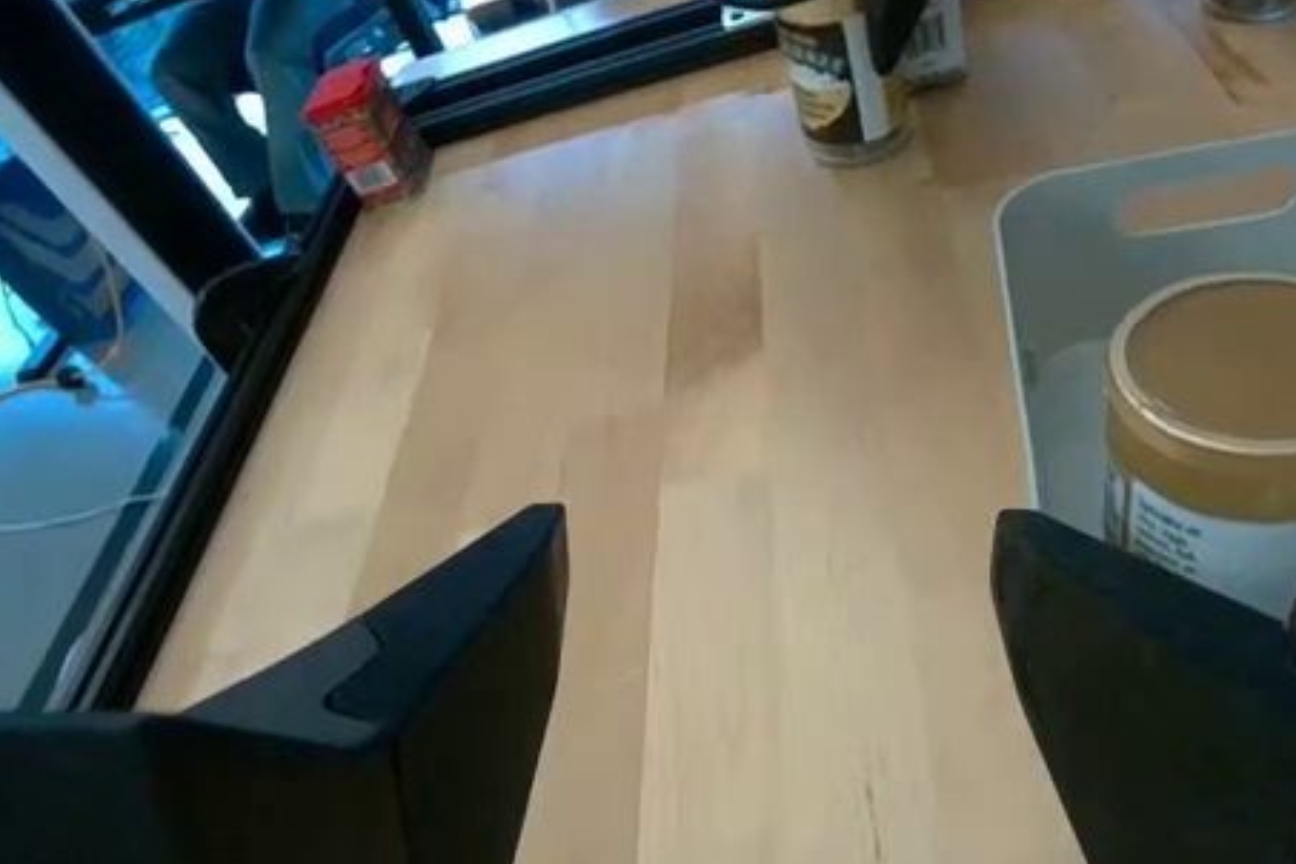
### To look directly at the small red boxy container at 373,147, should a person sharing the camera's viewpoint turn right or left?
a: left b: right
a

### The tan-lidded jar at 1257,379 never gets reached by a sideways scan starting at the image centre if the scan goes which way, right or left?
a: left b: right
a

